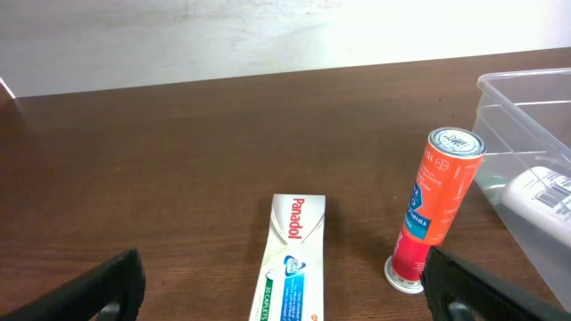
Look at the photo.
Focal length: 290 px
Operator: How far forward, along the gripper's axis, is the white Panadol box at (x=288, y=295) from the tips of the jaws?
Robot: The along-axis distance from the fingertips to the white Panadol box at (x=288, y=295) works out to 7.1 centimetres.
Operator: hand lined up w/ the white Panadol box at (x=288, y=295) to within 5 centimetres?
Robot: no
